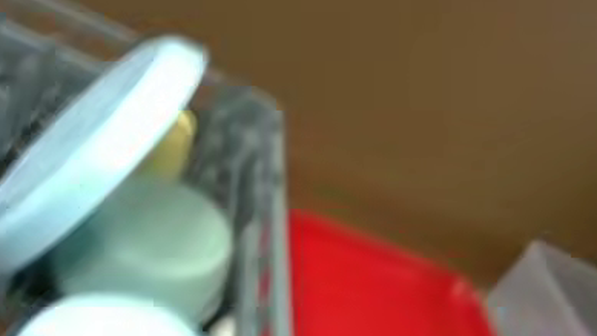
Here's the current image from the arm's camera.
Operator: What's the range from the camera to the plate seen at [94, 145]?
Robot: 239 millimeters
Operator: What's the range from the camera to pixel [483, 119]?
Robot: 707 millimeters
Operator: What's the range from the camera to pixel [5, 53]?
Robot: 487 millimeters
